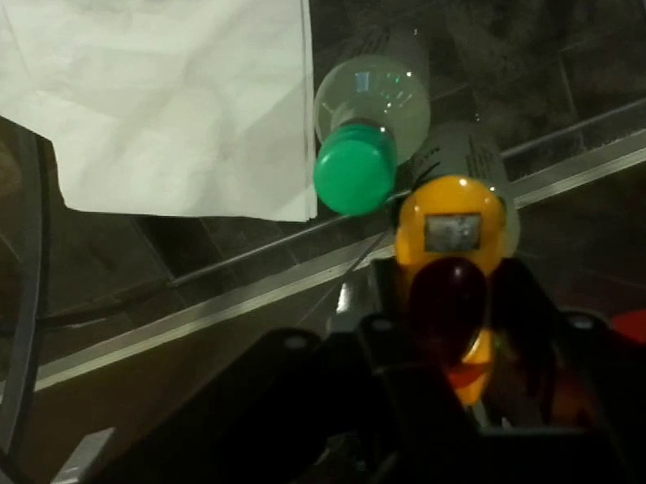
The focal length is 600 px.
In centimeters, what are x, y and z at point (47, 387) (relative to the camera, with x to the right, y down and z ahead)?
(-66.1, 35.0, 146.2)

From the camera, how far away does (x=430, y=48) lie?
3.403 ft

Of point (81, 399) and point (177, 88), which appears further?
point (81, 399)

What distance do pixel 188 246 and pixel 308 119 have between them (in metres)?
0.977

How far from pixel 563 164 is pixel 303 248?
53.4cm

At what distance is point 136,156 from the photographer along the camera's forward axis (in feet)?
1.211

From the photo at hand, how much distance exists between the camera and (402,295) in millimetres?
165

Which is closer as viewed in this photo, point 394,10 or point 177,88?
point 177,88

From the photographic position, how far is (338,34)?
1.056m

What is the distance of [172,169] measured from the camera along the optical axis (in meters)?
0.370

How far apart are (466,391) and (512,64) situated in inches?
38.34

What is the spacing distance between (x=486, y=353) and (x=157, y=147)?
10.30 inches

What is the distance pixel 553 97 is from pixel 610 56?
11.0 cm

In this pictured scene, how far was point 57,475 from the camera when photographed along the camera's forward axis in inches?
44.09

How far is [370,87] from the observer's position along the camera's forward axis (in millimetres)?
232

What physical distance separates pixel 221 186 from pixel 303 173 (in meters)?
0.053

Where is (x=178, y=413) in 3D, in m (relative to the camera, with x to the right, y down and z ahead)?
(-0.024, 0.028, 0.100)

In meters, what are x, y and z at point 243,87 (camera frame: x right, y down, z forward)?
(-0.045, -0.088, 0.337)

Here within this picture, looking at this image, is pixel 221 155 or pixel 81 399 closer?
pixel 221 155

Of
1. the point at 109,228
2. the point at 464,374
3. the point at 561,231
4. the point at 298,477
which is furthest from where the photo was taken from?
the point at 109,228

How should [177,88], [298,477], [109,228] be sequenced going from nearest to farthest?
[298,477]
[177,88]
[109,228]

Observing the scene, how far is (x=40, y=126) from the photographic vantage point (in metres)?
0.373

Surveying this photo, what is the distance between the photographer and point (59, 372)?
4.823 ft
